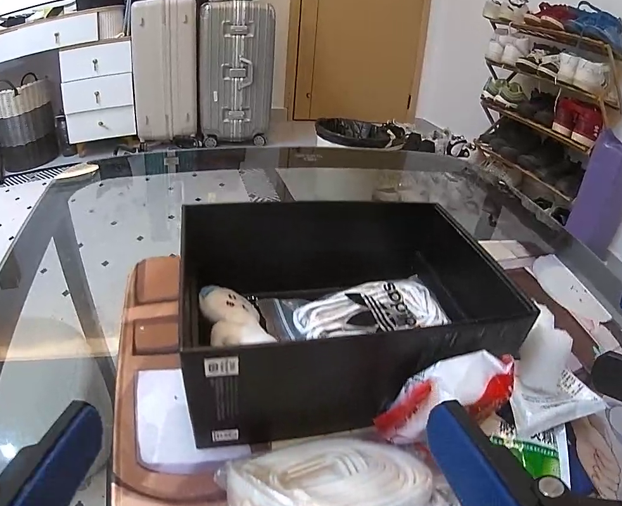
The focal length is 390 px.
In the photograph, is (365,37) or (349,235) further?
(365,37)

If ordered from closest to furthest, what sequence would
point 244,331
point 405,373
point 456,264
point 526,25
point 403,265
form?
point 405,373, point 244,331, point 456,264, point 403,265, point 526,25

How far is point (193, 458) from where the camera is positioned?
0.161 meters

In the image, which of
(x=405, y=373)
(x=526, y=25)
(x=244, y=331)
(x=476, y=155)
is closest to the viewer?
(x=405, y=373)

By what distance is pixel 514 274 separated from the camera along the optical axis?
34.6 cm

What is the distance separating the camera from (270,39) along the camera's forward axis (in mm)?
1587

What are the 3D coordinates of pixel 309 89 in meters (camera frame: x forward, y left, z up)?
(2.249, -0.011, 1.009)

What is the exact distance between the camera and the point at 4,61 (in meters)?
1.200

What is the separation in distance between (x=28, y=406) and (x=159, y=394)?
0.278 feet

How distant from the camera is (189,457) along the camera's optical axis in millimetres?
161

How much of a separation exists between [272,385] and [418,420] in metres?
0.067

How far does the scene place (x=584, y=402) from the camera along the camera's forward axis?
18.9 cm

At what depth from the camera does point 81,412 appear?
82mm

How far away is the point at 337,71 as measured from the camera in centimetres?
223.8

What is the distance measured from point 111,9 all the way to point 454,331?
1.861m

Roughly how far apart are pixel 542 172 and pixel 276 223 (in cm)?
156.4

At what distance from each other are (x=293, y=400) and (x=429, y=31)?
8.789 feet

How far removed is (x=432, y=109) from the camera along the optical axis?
7.732 feet

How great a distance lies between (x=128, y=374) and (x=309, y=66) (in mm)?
2309

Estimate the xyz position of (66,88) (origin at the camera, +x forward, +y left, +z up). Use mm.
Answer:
(1411, 1081, 791)

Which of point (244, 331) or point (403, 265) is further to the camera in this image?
point (403, 265)

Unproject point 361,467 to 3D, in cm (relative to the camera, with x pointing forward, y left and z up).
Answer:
(14.3, -2.3, -8.8)

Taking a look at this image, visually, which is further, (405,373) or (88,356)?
(88,356)
